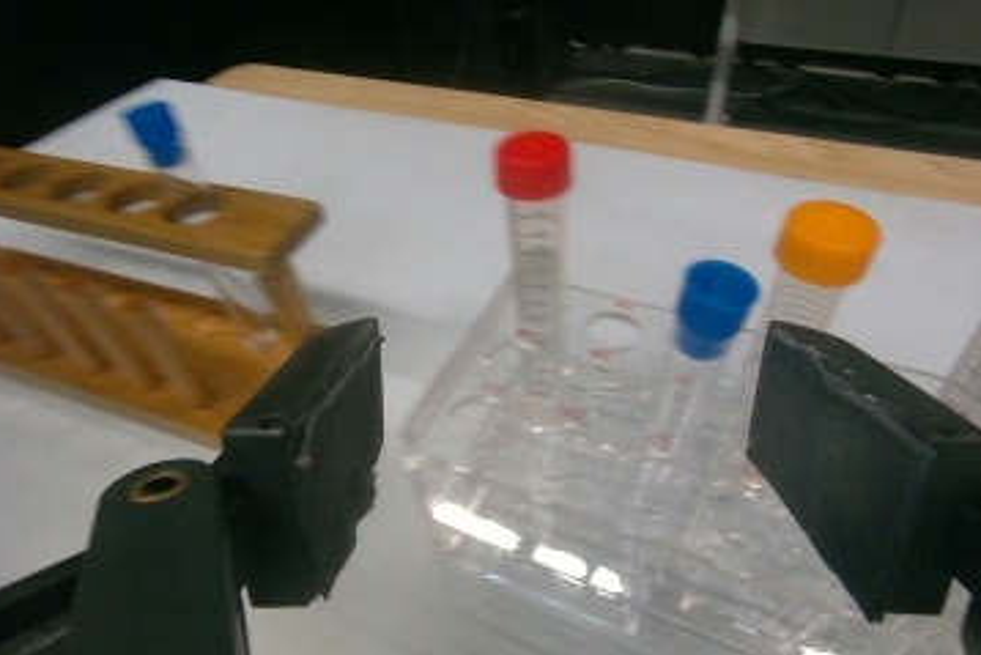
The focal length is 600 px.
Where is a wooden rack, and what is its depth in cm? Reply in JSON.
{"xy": [6, 322], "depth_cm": 25.5}
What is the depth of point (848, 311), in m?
0.285
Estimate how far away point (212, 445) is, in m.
0.242
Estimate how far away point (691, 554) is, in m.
0.139
